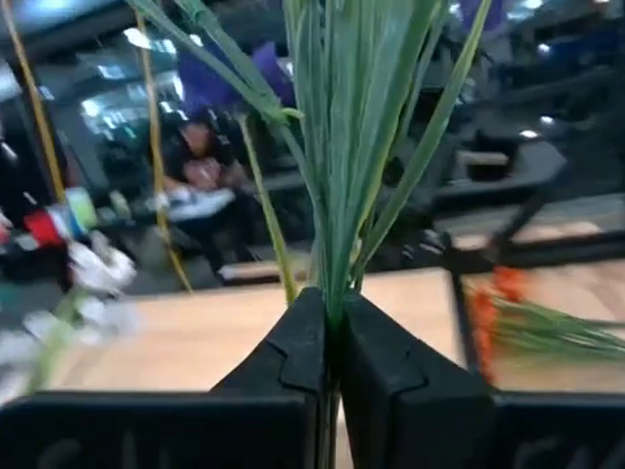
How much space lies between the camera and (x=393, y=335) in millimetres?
78

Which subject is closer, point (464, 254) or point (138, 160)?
point (464, 254)

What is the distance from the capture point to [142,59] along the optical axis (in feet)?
10.172

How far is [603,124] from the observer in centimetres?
60.4

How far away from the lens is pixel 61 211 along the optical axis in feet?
7.575

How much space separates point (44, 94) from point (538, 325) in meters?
3.943

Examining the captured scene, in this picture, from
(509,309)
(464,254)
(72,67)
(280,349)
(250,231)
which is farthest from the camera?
(72,67)

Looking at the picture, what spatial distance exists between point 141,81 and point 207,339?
129.38 inches

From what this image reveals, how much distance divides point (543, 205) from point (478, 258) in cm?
12.3

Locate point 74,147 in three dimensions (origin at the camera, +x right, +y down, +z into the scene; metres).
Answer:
(-1.982, -0.721, 3.385)

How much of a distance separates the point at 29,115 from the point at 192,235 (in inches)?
73.89

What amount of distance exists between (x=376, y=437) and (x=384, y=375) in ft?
0.043

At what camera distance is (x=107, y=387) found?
0.323 meters

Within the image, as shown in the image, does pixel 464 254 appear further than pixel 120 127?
No

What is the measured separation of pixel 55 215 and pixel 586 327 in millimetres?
2557

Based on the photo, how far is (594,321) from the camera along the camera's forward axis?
522 mm

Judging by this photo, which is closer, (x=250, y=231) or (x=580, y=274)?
(x=580, y=274)

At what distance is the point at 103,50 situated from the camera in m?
3.138

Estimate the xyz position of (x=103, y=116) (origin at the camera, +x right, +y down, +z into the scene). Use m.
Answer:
(-1.676, -0.944, 3.272)

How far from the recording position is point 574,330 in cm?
48.1

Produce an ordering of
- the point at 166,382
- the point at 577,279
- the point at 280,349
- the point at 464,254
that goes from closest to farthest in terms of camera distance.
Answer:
the point at 280,349 < the point at 166,382 < the point at 577,279 < the point at 464,254

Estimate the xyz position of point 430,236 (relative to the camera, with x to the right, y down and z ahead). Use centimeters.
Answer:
(21.3, 0.4, 78.3)

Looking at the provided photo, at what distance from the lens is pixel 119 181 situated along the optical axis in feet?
11.072
